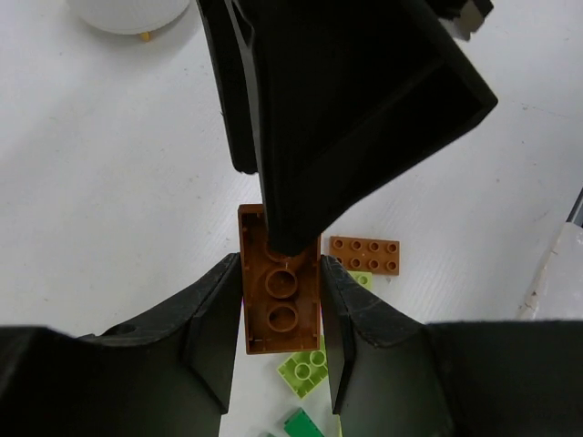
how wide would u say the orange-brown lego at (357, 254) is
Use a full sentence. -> The orange-brown lego at (357, 254) is roughly 2.9 centimeters across.
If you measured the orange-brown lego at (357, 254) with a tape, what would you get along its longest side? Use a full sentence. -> The span of the orange-brown lego at (357, 254) along its longest direction is 6.2 centimeters.
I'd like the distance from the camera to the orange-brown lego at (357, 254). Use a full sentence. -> The depth of the orange-brown lego at (357, 254) is 32.0 centimeters.
